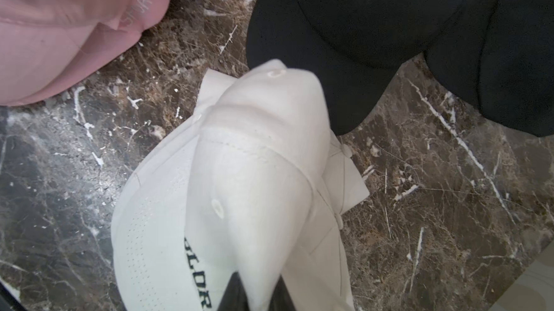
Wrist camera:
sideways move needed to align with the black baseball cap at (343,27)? right 7.9 cm
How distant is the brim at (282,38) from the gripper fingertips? roughly 20.8 cm
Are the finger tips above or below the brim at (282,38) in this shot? below
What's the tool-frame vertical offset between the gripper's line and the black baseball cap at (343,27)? up 10.5 cm
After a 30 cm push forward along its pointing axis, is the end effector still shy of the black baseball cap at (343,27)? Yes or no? no
